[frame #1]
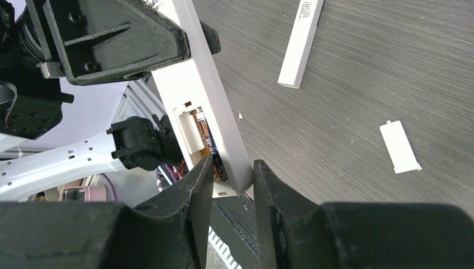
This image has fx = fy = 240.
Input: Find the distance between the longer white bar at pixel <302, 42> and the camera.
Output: By my estimate, the longer white bar at pixel <302, 42> is 14.1 in from the camera.
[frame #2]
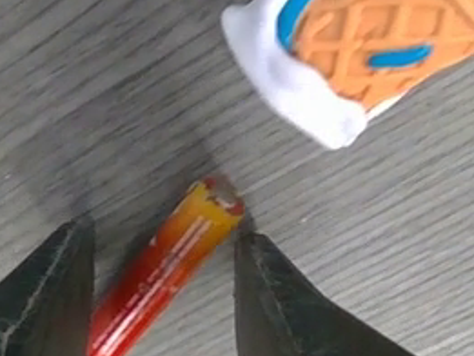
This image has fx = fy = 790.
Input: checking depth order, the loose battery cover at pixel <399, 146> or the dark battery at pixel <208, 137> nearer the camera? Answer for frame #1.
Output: Of the two, the loose battery cover at pixel <399, 146> and the dark battery at pixel <208, 137>, the one nearest the camera is the dark battery.
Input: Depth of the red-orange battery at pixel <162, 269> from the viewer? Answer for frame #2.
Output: The red-orange battery at pixel <162, 269> is at a depth of 5.7 in.
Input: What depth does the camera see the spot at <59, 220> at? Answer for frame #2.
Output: The depth at the spot at <59, 220> is 5.8 in.
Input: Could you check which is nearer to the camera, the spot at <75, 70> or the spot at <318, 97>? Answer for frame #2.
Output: Of the spot at <75, 70> and the spot at <318, 97>, the camera is closer to the spot at <318, 97>.
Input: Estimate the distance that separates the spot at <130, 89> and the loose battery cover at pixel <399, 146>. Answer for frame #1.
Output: The distance from the spot at <130, 89> to the loose battery cover at pixel <399, 146> is 26.1 in.
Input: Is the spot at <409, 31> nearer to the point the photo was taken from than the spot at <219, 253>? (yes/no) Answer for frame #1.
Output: yes
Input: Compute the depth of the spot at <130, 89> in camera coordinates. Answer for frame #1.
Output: By my estimate, the spot at <130, 89> is 27.2 in from the camera.
